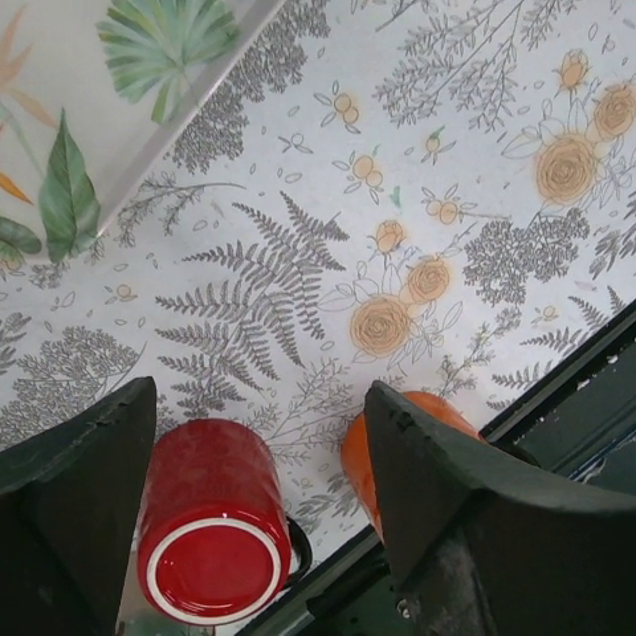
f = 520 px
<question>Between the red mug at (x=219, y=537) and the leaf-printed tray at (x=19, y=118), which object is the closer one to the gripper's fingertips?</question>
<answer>red mug</answer>
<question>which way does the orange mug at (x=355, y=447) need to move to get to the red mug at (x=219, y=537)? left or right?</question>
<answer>left</answer>
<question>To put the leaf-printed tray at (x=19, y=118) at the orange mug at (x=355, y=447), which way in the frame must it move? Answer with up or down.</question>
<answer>down</answer>
